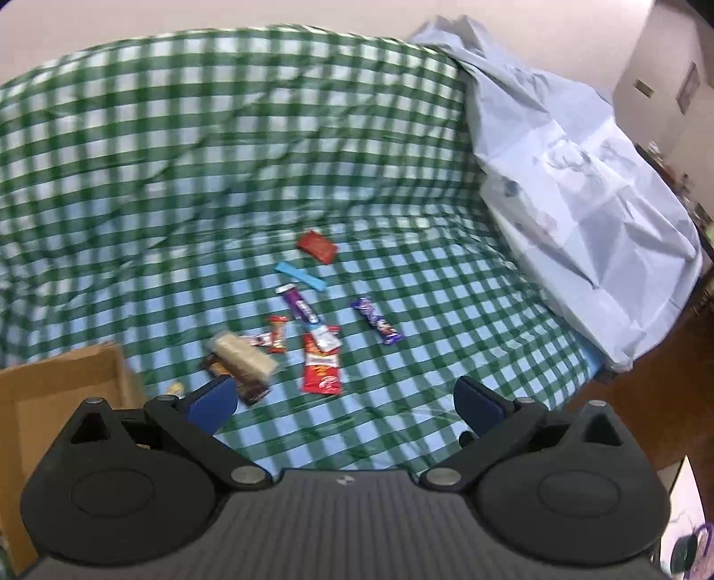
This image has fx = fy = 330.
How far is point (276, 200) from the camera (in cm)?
66.5
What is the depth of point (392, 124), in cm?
67.1
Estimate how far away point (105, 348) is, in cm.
37.1
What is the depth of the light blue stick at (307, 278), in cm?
68.4
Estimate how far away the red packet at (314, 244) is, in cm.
74.2
